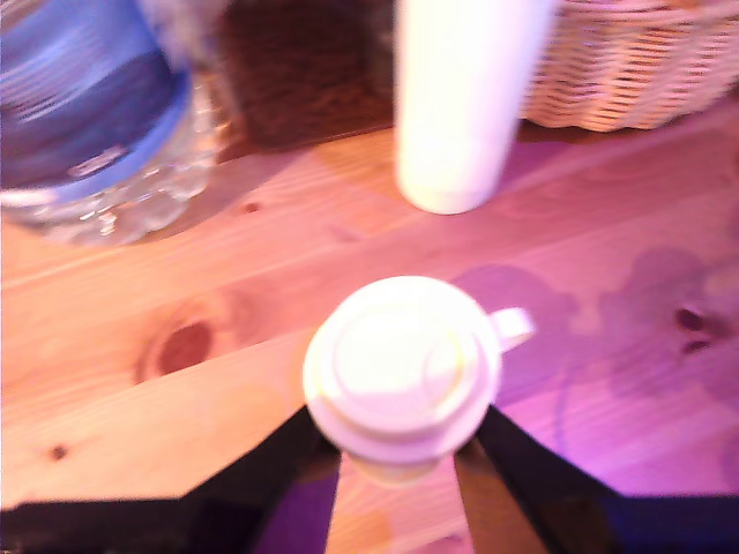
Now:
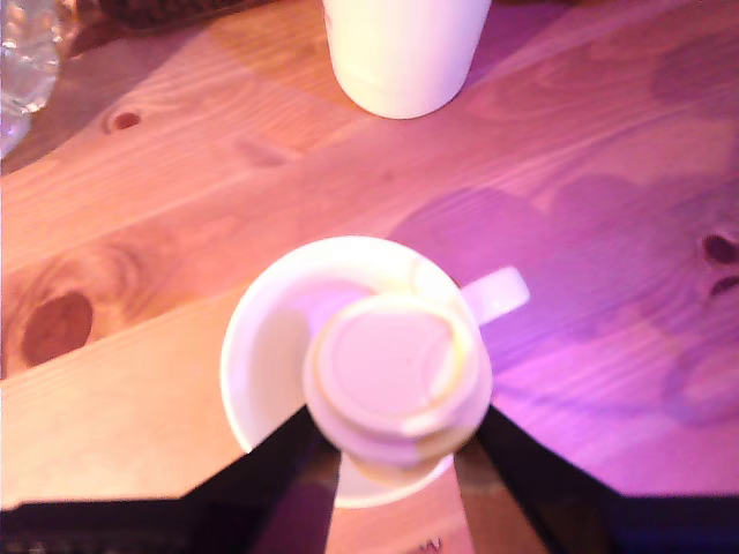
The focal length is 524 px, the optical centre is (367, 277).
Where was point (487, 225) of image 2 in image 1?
[506, 291]
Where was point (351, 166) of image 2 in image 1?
[406, 245]
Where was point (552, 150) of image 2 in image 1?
[556, 241]
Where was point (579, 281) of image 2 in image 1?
[577, 336]
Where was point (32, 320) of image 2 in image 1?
[169, 340]
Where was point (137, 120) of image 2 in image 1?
[260, 207]
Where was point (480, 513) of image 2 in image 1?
on the gripper
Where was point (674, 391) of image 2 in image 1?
[655, 427]
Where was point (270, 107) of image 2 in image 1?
[351, 203]
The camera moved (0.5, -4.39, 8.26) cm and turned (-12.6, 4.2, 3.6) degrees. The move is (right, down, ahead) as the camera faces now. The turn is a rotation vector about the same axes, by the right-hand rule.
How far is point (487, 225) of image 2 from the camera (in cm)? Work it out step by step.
In image 1: (506, 291)
Lens distortion: small
Without the rotation = (506, 291) rotated by (12.6, -4.2, -3.6) degrees = (465, 168)
Parallax in y = 168 - 225 = -57 px
Pixels from centre = 168 - 277 = -109 px
Depth = (focal length · move down - pixels from centre · move ahead) / parallax = (524 · (-4.39) - (-109) · 8.26) / (-57) = (-2300.36 - (-900.34)) / (-57) = -1400.02 / (-57) = 24.6 cm
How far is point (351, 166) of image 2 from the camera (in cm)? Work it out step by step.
In image 1: (406, 245)
Lens distortion: small
Without the rotation = (406, 245) rotated by (12.6, -4.2, -3.6) degrees = (362, 125)
Parallax in y = 125 - 166 = -41 px
Pixels from centre = 125 - 277 = -152 px
Depth = (focal length · move down - pixels from centre · move ahead) / parallax = (524 · (-4.39) - (-152) · 8.26) / (-41) = (-2300.36 - (-1255.52)) / (-41) = -1044.84 / (-41) = 25.5 cm
